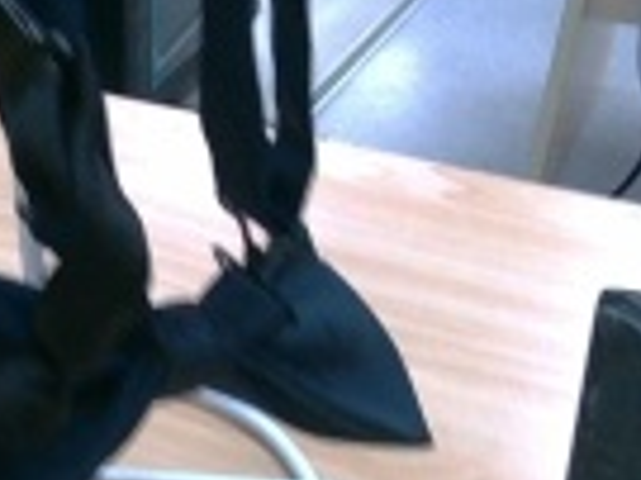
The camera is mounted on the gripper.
(1) Can you tell how far point (505,125) is from the camera? Report lengths in m.
Solution: 1.91 m
(2) Give the depth of point (2,373) relative to the camera. Report lengths in m.
Solution: 0.14 m
(3) i need the depth for point (434,92)
Report lengths in m.
Solution: 2.00 m
(4) Pick the nearer of point (358,40) and point (30,439).
Solution: Point (30,439)
(5) Find the distance between point (600,268) and the camera. Report lengths in m.
Solution: 0.42 m
